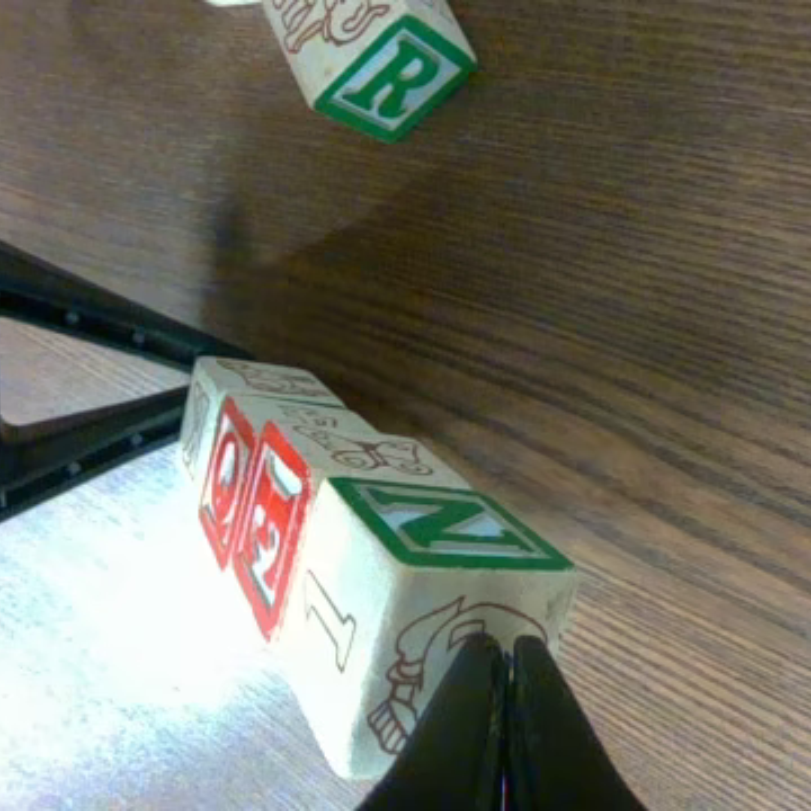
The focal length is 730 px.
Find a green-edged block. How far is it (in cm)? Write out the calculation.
Position in the image: (411, 68)
Edge pixels: (353, 127), (442, 38)
Span in pixels = √((442 − 353)² + (127 − 38)²) = 126 px
Actual span ≈ 2.9 cm
Depth = focal length × actual span / span in pixels = 730 × 2.9 / 126 = 16.8 cm
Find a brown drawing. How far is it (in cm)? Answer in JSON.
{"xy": [456, 620], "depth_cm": 9.3}
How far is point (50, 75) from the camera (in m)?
0.256
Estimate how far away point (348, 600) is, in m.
0.095
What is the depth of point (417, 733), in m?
0.067
